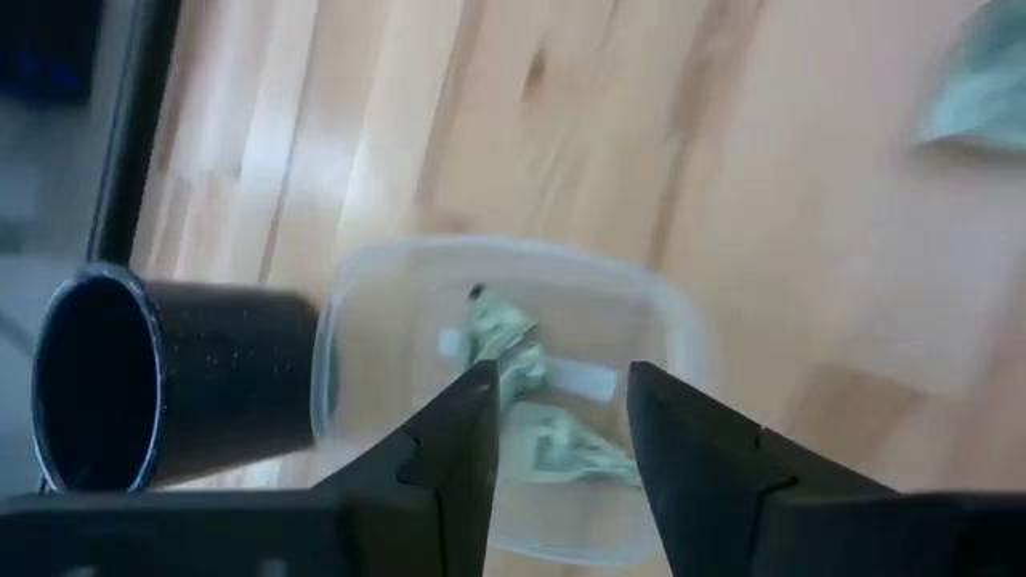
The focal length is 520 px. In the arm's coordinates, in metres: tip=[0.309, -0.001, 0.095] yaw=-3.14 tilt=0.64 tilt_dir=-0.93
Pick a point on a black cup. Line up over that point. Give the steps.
Black cup: pixel (145, 377)
Going straight down, the gripper lands at: (646, 378)
Offset right in the image ≈ -0.233 m
Offset up in the image ≈ -0.001 m
Image right, in the arm's axes = (cos(yaw), sin(yaw)) = (cos(-3.14), sin(-3.14)) = (-1.000, -0.002)
Image up, in the arm's axes = (-sin(yaw), cos(yaw)) = (0.002, -1.000)
Move = offset right * image right + offset up * image up = -0.233 * (-1.000, -0.002) + (-0.001) * (0.002, -1.000) = (0.233, 0.001) m
Target = tip + move = (0.309, -0.001) + (0.233, 0.001) = (0.542, 0.000) m
Length of the move = sqrt(0.233^2 + 0.001^2) = 0.233 m
Lined up before moving (within 0.02 m)? 0.233 >= 0.02, so no
